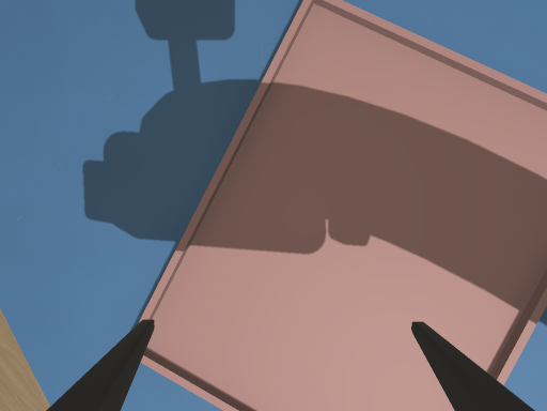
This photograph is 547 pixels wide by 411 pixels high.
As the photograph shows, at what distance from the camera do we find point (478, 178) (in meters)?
0.22

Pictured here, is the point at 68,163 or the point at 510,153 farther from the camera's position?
the point at 68,163

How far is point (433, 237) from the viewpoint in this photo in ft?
0.72

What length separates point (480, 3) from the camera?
0.22 meters

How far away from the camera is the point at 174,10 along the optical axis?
240 mm

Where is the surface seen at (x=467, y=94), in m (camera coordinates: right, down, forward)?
(0.116, -0.066, 0.220)

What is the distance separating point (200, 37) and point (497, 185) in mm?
206

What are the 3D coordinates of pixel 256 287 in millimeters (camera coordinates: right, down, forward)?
(-10, 51, 229)

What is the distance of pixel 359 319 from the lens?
223 millimetres

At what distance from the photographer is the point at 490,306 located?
0.709ft

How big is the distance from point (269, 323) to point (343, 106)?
0.465 feet

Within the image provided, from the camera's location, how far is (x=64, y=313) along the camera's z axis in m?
0.24

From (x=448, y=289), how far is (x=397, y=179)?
0.07m

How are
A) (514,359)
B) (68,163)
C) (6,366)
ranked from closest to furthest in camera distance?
(514,359)
(68,163)
(6,366)

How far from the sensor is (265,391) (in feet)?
0.74

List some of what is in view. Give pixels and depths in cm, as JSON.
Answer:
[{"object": "tray", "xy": [360, 227], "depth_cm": 22.4}]

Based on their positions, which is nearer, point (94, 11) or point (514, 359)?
point (514, 359)

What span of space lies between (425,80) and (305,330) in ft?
0.55
